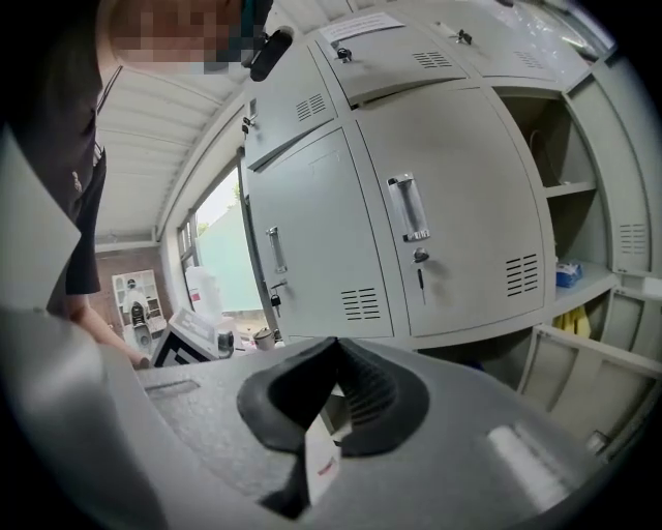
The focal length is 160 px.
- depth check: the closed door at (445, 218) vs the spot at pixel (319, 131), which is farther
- The spot at pixel (319, 131)
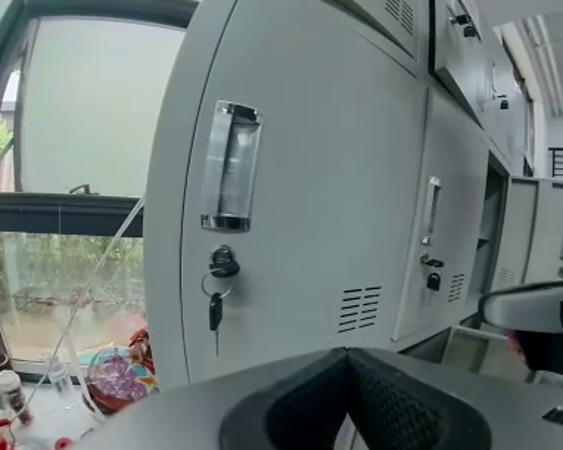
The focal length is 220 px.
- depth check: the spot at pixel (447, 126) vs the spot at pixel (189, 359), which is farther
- The spot at pixel (447, 126)
